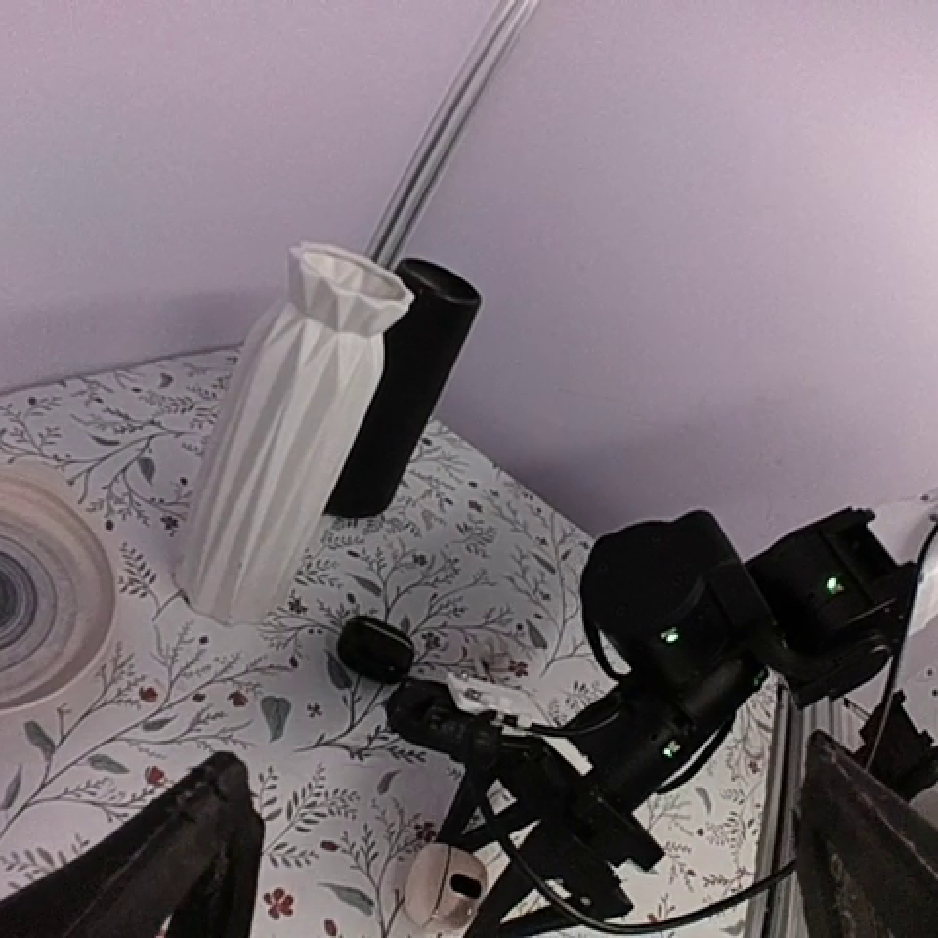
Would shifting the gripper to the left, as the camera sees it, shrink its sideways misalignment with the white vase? Yes
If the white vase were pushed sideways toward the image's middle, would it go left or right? Right
